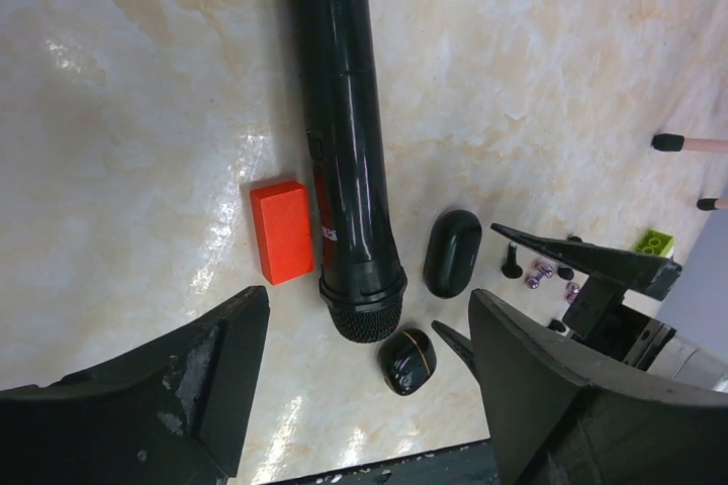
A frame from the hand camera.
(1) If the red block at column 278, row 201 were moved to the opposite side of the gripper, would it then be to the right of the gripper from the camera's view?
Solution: yes
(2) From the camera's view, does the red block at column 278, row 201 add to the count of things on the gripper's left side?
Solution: yes
